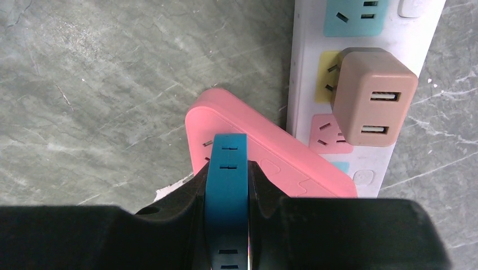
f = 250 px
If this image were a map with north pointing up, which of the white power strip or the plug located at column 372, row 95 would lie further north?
The white power strip

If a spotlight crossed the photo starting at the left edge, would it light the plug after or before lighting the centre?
After

